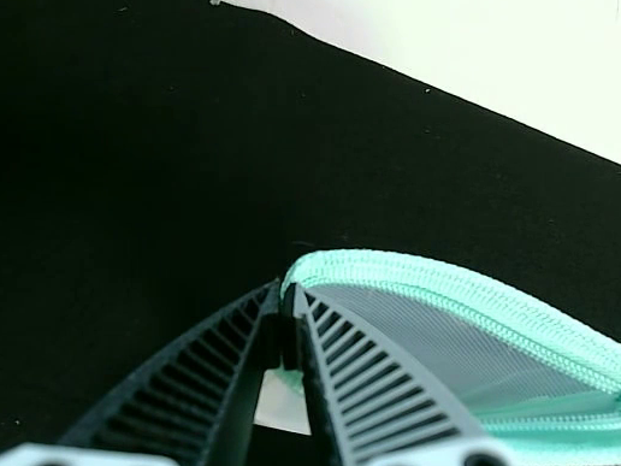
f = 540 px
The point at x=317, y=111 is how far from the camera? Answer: 253 millimeters
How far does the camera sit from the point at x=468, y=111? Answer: 261 millimeters
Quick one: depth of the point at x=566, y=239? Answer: 256 millimeters
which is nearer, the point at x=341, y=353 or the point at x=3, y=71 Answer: the point at x=341, y=353
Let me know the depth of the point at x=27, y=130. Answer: 239 millimeters
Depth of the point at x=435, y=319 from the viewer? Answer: 167 millimeters
